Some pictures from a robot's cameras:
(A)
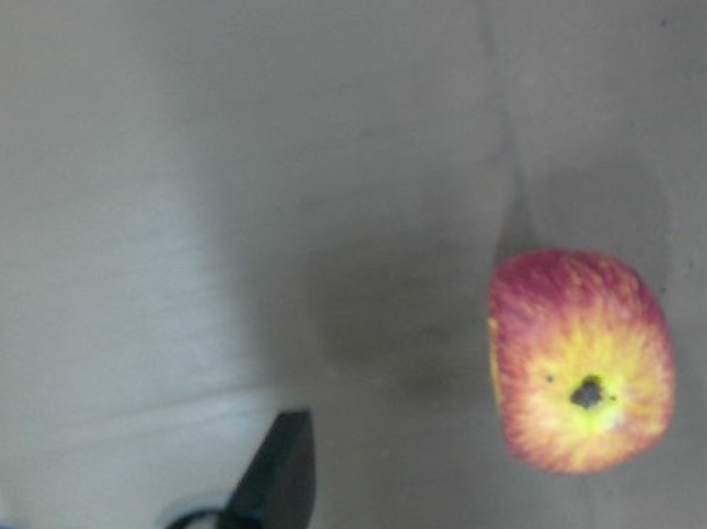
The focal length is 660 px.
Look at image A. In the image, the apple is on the right.
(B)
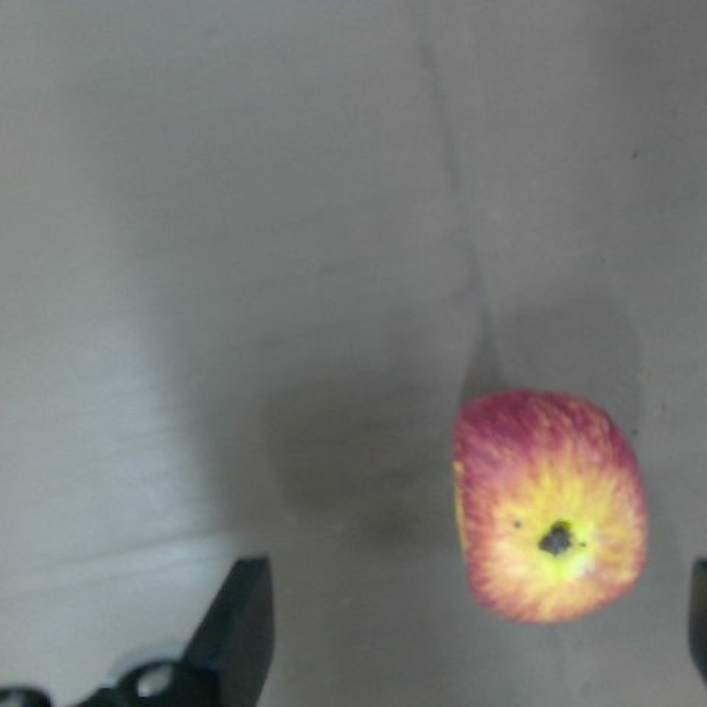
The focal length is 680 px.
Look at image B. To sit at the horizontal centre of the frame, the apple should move left.
